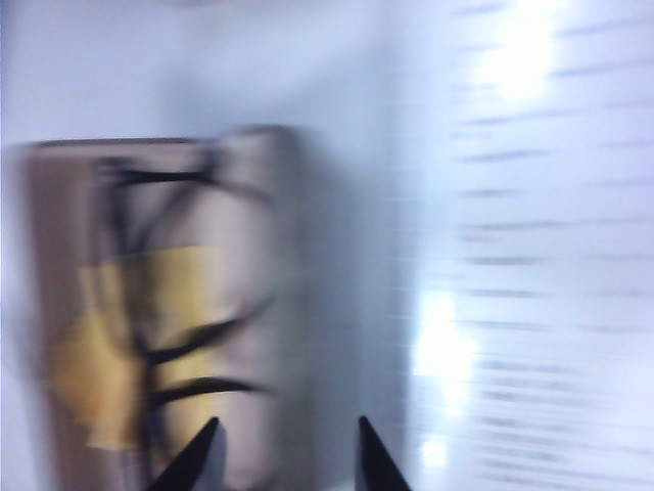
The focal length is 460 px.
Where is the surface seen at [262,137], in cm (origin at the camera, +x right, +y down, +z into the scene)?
(-2.6, -3.8, 16.8)

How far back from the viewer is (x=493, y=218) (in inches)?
5.58

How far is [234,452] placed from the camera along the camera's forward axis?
164 millimetres

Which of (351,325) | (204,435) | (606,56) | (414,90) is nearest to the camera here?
(204,435)

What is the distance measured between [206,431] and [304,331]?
9.1 centimetres

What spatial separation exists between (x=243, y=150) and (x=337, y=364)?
0.087m

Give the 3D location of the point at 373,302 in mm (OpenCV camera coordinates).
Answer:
(15, 21, 166)

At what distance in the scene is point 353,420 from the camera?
178 mm

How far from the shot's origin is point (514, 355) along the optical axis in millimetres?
148

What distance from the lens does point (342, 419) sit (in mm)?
178

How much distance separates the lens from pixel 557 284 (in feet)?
0.457

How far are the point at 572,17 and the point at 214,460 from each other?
138 millimetres

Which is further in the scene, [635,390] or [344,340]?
[344,340]

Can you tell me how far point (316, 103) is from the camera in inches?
6.31

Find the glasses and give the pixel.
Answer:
(207, 335)

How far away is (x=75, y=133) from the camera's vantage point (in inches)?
7.86

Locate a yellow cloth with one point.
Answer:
(98, 362)

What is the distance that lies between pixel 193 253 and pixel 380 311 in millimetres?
70

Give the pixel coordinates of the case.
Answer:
(260, 307)
